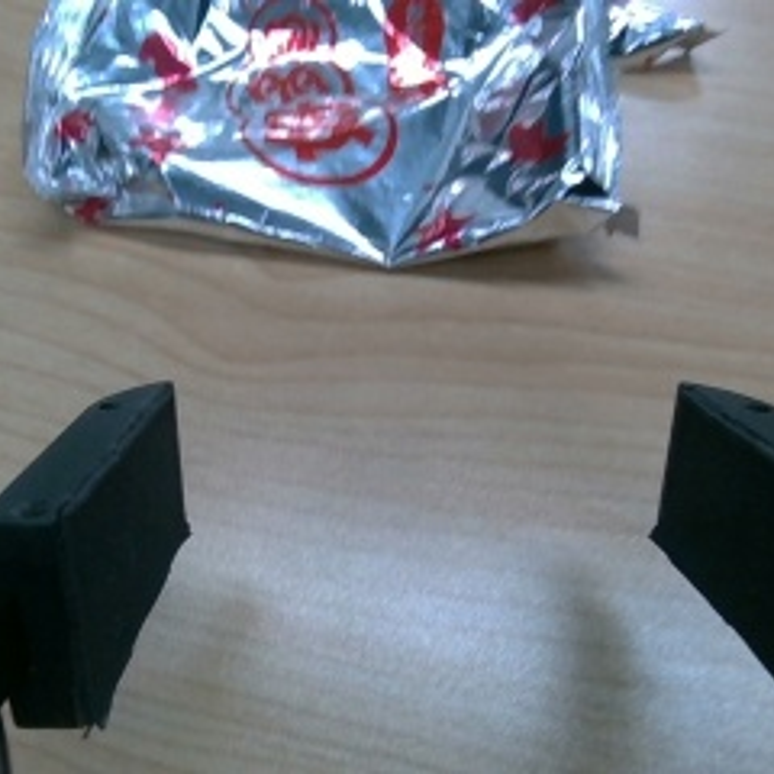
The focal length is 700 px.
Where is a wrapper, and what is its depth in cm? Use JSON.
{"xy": [324, 120], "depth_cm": 17.1}
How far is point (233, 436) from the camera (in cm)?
13.8
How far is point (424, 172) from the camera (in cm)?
16.3
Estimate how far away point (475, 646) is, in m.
0.115
